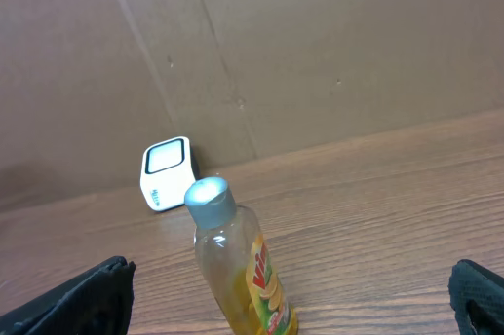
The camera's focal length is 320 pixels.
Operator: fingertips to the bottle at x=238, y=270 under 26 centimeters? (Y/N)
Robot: Y.
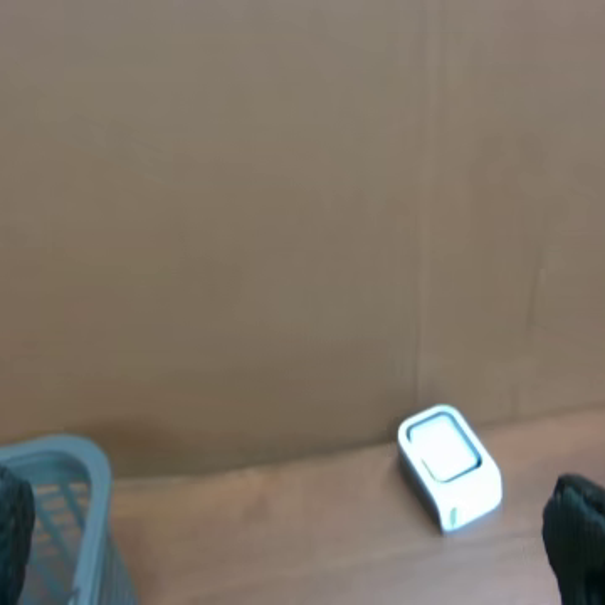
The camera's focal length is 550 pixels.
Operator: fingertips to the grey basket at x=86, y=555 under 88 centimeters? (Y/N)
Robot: Y.
